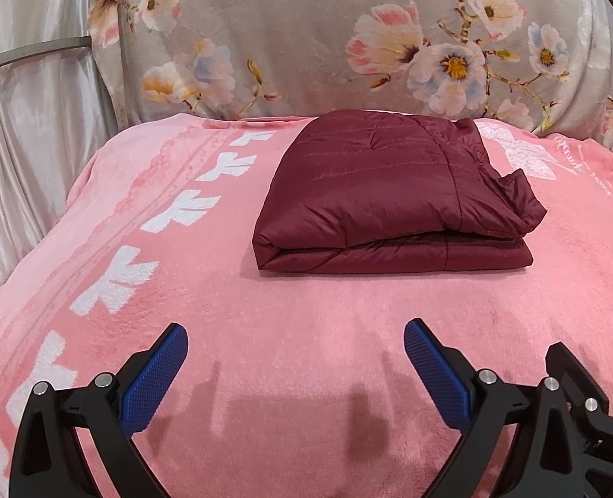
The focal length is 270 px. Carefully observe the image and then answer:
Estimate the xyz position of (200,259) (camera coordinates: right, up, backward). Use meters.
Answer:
(-0.104, -0.010, -0.248)

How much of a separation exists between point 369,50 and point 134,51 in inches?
22.90

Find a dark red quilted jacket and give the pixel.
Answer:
[388, 197]

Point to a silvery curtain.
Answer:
(30, 137)

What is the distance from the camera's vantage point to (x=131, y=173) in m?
0.426

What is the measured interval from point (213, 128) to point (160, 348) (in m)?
0.643

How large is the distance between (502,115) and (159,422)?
84.0 centimetres

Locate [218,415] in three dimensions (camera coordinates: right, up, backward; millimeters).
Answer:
(-49, -97, -126)

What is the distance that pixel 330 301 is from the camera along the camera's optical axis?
0.621 ft

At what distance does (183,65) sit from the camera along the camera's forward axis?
1.610 feet

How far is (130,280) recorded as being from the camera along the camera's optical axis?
228 mm

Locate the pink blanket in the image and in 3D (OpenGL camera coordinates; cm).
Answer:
(294,322), at (-0.8, -5.0, -17.8)

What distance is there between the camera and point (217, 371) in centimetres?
15.1

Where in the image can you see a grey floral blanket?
(337,49)

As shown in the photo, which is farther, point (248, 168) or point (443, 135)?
point (248, 168)

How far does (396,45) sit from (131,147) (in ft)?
2.045

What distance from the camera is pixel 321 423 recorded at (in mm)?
119

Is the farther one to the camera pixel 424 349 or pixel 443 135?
pixel 443 135

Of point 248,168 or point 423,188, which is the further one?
point 248,168

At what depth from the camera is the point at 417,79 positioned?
477 millimetres

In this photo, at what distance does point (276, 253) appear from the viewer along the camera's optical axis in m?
0.205
